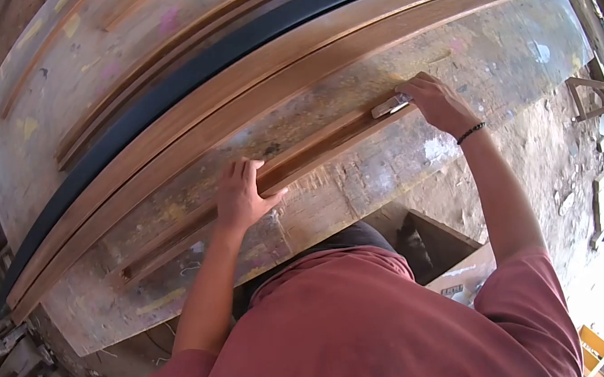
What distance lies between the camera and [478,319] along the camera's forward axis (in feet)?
0.705

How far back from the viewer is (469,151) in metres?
0.411

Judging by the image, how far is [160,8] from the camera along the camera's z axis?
20.31 inches

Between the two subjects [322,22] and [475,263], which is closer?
[322,22]

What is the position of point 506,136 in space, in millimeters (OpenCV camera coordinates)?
(1241, -323, 1324)

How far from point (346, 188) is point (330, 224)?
8.7 centimetres

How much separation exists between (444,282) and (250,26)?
88.3 centimetres

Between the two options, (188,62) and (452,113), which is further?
(188,62)

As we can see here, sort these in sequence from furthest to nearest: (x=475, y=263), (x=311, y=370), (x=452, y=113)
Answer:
(x=475, y=263), (x=452, y=113), (x=311, y=370)

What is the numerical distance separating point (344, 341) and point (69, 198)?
72.1 cm

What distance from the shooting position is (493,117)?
566 millimetres

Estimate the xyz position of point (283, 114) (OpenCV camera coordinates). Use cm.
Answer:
(-3.9, -15.6, 56.8)

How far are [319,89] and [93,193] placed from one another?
1.957 ft

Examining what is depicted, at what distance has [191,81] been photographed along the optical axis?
517 millimetres

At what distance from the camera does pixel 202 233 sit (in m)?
0.601

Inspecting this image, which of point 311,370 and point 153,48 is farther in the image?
point 153,48

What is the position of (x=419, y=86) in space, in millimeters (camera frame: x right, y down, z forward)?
(220, -193, 460)

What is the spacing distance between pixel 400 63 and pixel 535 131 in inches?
60.60

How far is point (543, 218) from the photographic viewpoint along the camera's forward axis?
1408 mm

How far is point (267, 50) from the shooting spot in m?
0.508

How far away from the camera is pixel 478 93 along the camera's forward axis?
0.559 m

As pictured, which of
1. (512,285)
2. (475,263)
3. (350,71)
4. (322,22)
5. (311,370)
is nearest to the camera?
(311,370)

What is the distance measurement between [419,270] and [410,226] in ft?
0.881
